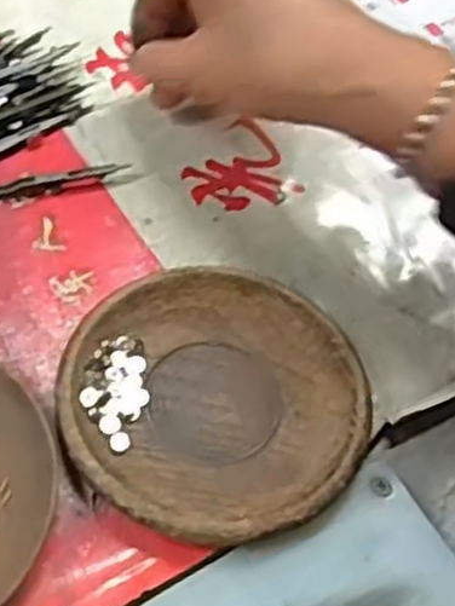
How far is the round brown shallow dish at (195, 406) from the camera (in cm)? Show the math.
Edge pixels: (55, 406), (373, 406)
Physical size ≈ 12.3 cm
Apparent size = 373 − 55 = 318 px
Focal length ≈ 890 px
Distance = focal length × physical size / apparent size = 890 × 12.3 / 318 = 34.4 cm
